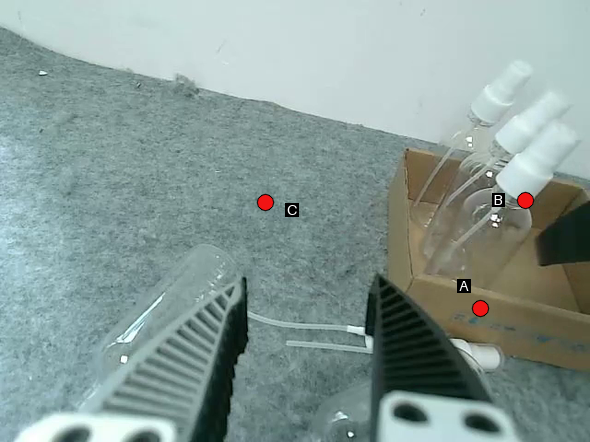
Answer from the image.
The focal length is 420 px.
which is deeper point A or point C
Point C.
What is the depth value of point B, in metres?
0.235 meters.
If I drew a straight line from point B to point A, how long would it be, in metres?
0.071 meters.
